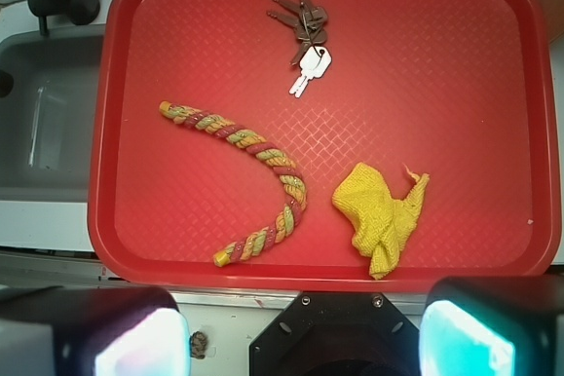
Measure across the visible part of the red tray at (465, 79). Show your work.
Real span ≈ 42.1 cm
Opposite edges: (97, 120), (555, 127)
Apparent span = √((555 − 97)² + (127 − 120)²) = 458 px
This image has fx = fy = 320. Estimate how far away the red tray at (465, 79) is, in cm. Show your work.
Distance = focal length × real span / apparent span = 320 × 42.1 / 458 = 29.4 cm
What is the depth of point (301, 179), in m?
0.283
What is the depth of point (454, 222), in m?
0.281
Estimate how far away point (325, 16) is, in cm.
29.8
